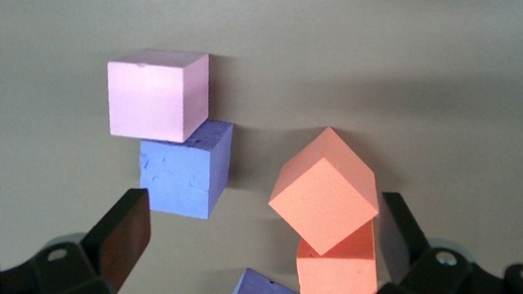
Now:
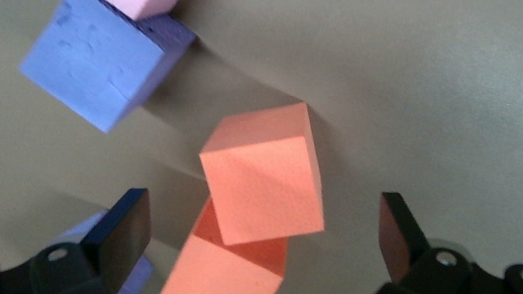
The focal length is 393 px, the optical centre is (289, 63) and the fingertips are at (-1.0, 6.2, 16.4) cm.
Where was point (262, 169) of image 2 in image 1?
[312, 192]
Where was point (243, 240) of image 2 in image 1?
[331, 246]
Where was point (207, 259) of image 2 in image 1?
[316, 270]
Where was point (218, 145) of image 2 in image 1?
[279, 191]
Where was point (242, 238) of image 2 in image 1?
[329, 245]
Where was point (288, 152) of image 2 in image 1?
[320, 172]
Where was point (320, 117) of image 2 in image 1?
[347, 131]
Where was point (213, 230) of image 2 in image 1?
[309, 249]
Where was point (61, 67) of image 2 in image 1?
[160, 192]
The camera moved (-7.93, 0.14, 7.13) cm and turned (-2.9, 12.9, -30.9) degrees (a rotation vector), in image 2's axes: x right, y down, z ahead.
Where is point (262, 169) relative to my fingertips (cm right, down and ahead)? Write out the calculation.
In image 1: (312, 192)
Lens distortion: small
With the camera's turn undone = (312, 192) rotated by (2.9, -12.9, 30.9) degrees = (161, 145)
Parallax in x = 161 − 262 = -101 px
Pixels from centre = 161 − 289 = -128 px
Depth = (focal length × move right − pixels from centre × move ahead) / parallax = (393 × (-7.93) − (-128) × 7.13) / (-101) = (-3116.49 − (-912.64)) / (-101) = -2203.85 / (-101) = 21.8 cm
Right of the camera = (x − centre x) × depth / focal length = (262 − 289) × 21.8 / 393 = -1.5 cm
Down from the camera = (y − centre y) × depth / focal length = (169 − 63) × 21.8 / 393 = 5.9 cm
Offset = (right, down, depth) − fingertips = (-1.5, 5.9, 21.8) − (-1.0, 6.2, 16.4) = (-0.5, -0.3, 5.4) cm
Would closing now pinch that exact spot? no
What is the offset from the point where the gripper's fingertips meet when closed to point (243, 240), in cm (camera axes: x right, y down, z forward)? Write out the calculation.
In image 1: (331, 246)
Lens distortion: small
With the camera's turn undone = (331, 246) rotated by (2.9, -12.9, 30.9) degrees = (151, 200)
Parallax in x = 151 − 243 = -92 px
Pixels from centre = 151 − 289 = -138 px
Depth = (focal length × move right − pixels from centre × move ahead) / parallax = (393 × (-7.93) − (-138) × 7.13) / (-92) = (-3116.49 − (-983.94)) / (-92) = -2132.55 / (-92) = 23.2 cm
Right of the camera = (x − centre x) × depth / focal length = (243 − 289) × 23.2 / 393 = -2.7 cm
Down from the camera = (y − centre y) × depth / focal length = (240 − 63) × 23.2 / 393 = 10.4 cm
Offset = (right, down, depth) − fingertips = (-2.7, 10.4, 23.2) − (-1.0, 6.2, 16.4) = (-1.7, 4.2, 6.8) cm
Would closing now pinch that exact spot? no
